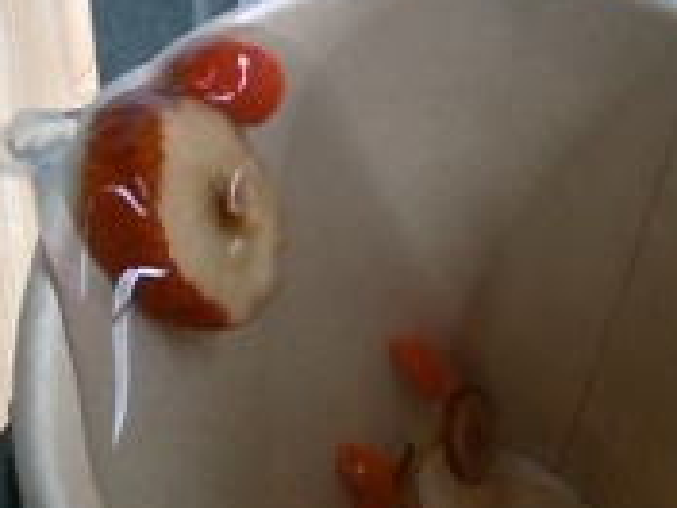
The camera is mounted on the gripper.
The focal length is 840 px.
1. So how far away from us is the point at (651,190) in this picture?
A: 9.6 centimetres B: 6.2 centimetres
A
2. Is the point at (440,117) less than 17 centimetres away from where the picture was taken?
A: No B: Yes
B
3. From the camera, how far is the point at (159,25)?
A: 155.8 centimetres B: 51.1 centimetres C: 89.3 centimetres
A
4. Of the two, the point at (194,21) and the point at (675,290), which is closest to the camera?
A: the point at (194,21) B: the point at (675,290)
B
5. What's the camera's distance to the point at (509,67)?
A: 19.8 centimetres B: 9.7 centimetres
B
6. What's the depth of the point at (644,152) in this frame?
A: 20.3 centimetres B: 9.4 centimetres C: 13.9 centimetres
B
